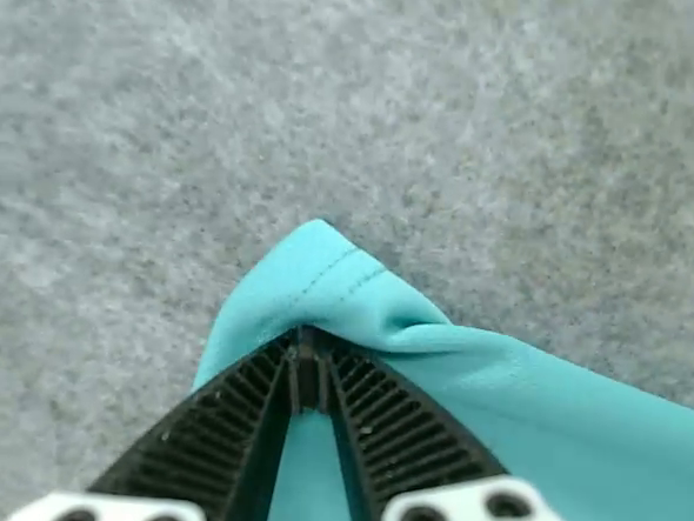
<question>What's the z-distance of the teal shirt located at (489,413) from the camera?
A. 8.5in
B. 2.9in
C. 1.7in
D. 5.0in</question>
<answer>D</answer>
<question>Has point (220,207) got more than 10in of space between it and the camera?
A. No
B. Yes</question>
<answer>A</answer>
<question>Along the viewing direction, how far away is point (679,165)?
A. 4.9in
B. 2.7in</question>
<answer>A</answer>
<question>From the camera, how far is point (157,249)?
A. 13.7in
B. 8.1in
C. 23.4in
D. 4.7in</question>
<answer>D</answer>
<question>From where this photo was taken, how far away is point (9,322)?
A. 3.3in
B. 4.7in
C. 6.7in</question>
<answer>B</answer>
